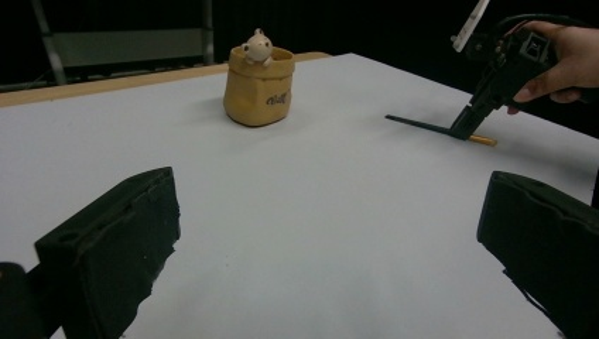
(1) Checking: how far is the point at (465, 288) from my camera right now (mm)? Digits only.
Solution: 214
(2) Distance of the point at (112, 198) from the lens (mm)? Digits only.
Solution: 70
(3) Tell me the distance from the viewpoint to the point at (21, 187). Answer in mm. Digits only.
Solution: 239
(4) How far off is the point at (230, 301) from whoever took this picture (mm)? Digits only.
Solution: 184
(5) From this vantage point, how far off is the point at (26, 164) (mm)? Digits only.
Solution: 262
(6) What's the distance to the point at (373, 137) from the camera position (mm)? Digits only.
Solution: 387
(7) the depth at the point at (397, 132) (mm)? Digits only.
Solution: 412
